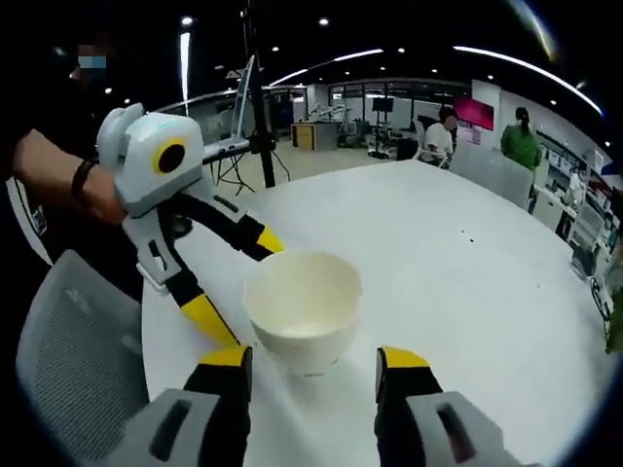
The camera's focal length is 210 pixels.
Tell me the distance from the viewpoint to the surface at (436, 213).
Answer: About 44.5 centimeters
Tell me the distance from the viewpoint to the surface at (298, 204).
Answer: About 48.7 centimeters
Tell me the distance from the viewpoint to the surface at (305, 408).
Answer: About 15.1 centimeters
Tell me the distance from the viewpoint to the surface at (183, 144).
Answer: About 11.0 centimeters
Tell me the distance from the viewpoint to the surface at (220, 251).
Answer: About 34.9 centimeters
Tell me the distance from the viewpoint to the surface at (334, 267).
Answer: About 13.1 centimeters
